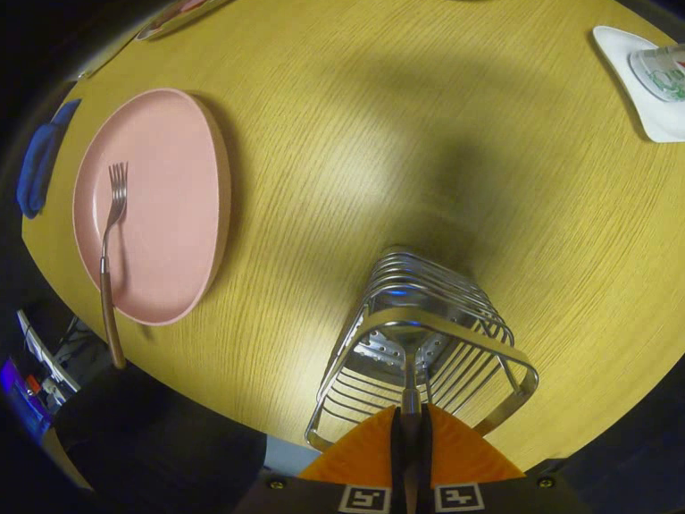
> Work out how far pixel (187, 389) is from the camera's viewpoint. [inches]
Approx. 10.7 in
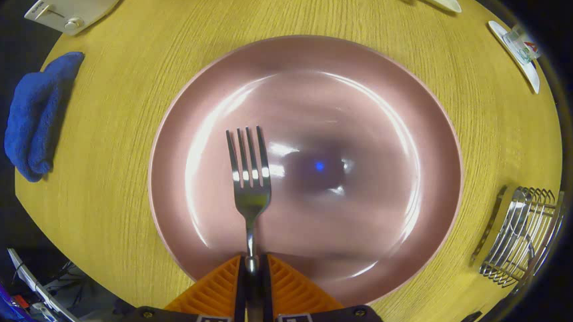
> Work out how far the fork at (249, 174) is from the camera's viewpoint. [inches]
Approx. 5.3 in
